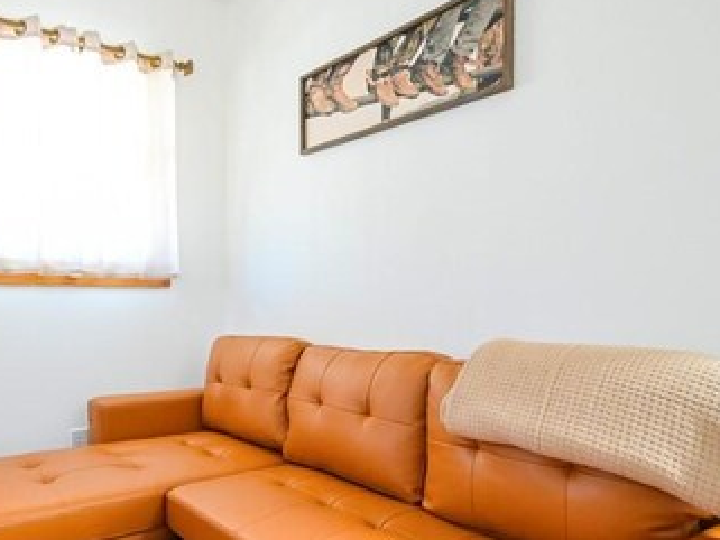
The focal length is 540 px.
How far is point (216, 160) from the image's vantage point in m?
2.82

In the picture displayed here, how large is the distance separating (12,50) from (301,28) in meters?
1.26

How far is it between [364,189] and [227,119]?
1081 millimetres

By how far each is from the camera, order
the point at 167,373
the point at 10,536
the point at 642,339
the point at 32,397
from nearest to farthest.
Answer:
the point at 10,536 < the point at 642,339 < the point at 32,397 < the point at 167,373

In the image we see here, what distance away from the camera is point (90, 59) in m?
2.25

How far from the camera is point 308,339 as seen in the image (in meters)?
2.41

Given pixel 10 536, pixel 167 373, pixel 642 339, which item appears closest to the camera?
pixel 10 536

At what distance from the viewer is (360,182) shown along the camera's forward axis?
87.9 inches

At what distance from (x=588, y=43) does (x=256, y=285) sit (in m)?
1.63

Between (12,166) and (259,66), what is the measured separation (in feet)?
4.26

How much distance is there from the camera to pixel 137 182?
239 cm

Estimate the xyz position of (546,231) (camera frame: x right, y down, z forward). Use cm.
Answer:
(49, -10, 176)

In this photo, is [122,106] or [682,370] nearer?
[682,370]

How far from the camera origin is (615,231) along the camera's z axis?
1.64 metres

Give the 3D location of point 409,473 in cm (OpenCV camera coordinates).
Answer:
(11, 58, 159)

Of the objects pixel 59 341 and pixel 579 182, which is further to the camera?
pixel 59 341

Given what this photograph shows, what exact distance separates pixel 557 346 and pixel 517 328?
346 millimetres

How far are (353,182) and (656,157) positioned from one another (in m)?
1.01

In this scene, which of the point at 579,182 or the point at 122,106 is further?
the point at 122,106

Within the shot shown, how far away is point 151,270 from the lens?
2417 millimetres

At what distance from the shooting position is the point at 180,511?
141cm

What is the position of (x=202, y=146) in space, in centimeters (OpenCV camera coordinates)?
(-85, -64, 276)

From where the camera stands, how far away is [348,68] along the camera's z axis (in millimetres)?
2271
